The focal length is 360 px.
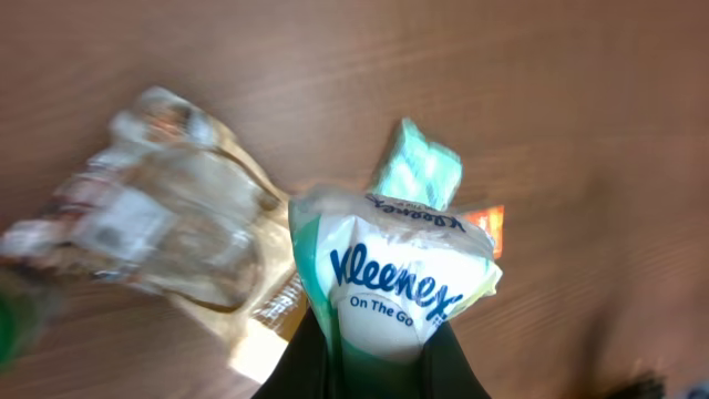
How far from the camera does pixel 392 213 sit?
0.08m

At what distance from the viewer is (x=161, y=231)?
26.4 cm

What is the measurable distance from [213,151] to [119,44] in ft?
0.33

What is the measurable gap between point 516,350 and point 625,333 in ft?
0.65

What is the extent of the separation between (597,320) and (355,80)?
17.94 inches

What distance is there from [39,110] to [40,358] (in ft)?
0.62

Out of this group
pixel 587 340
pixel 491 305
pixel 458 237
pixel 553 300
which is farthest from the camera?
pixel 587 340

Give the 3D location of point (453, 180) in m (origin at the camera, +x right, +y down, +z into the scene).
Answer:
(0.092, -0.019, 0.339)

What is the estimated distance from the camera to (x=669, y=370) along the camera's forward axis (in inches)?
21.96

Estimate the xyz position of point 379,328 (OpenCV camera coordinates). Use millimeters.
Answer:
(4, 25, 70)

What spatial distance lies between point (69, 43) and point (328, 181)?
216mm

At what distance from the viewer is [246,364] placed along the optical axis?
30.3 cm

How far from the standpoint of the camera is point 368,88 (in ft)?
1.09

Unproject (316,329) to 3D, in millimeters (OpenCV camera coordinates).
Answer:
(-8, 26, 73)

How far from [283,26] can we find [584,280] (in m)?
0.47

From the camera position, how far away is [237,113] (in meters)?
0.30

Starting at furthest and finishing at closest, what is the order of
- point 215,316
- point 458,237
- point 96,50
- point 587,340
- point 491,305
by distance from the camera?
point 587,340 → point 491,305 → point 215,316 → point 96,50 → point 458,237

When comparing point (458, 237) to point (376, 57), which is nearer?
point (458, 237)

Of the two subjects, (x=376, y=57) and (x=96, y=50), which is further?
(x=376, y=57)

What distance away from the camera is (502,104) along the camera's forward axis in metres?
0.38

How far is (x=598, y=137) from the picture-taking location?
1.434ft

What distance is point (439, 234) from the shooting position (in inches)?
2.92

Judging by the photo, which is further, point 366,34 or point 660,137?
point 660,137
